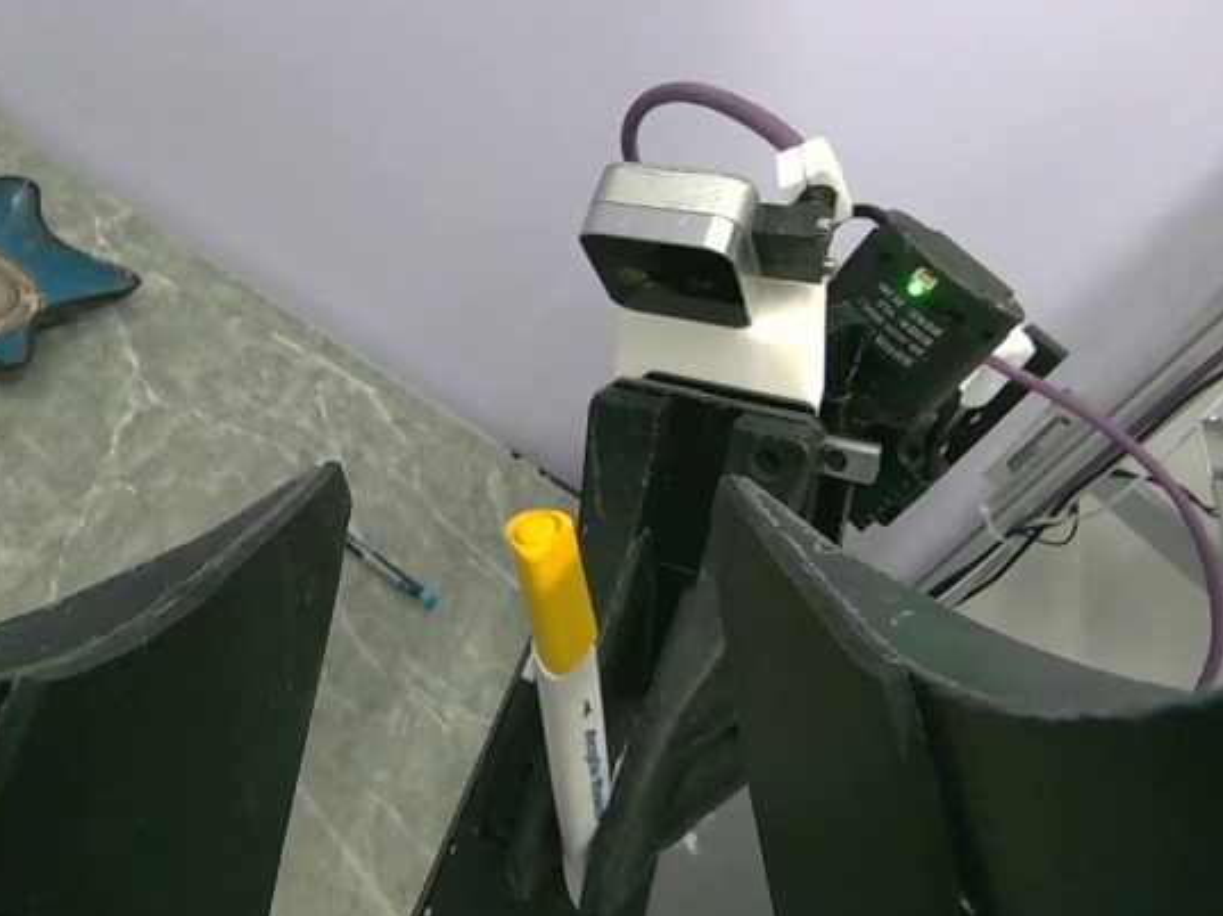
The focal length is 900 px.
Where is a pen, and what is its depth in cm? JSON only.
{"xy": [540, 534], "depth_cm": 15.8}
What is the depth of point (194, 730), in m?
0.09
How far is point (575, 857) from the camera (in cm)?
19.8
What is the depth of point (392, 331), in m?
0.84
